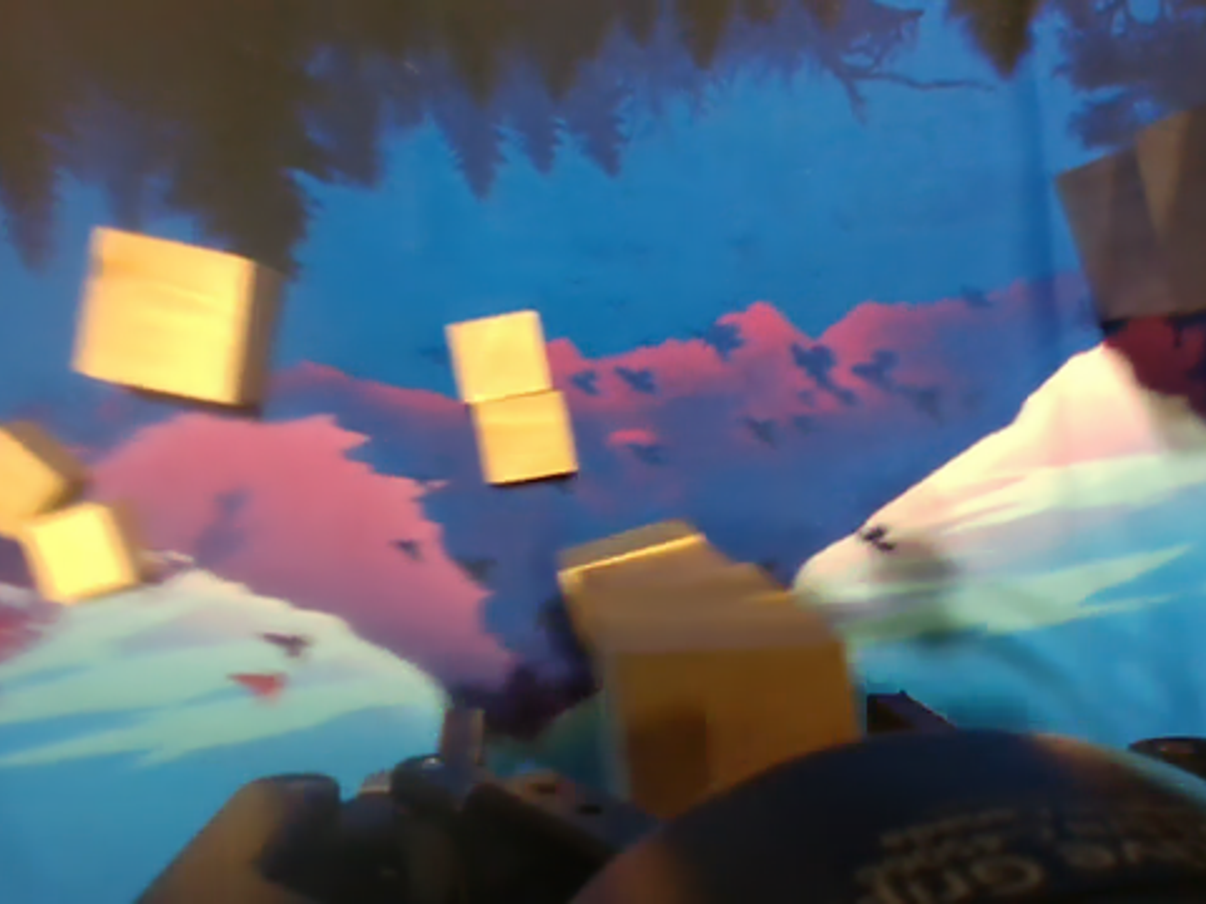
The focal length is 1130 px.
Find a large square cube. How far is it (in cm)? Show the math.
Pixel: (182, 300)
Endpoints: (84, 302), (272, 337)
Size in the image = √((272 - 84)² + (337 - 302)²) = 191 px
Actual size ≈ 6.5 cm
Distance = focal length × actual size / size in the image = 1130 × 6.5 / 191 = 38.5 cm
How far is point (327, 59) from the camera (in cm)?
41.9
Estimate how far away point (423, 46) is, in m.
0.418
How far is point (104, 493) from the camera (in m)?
0.436
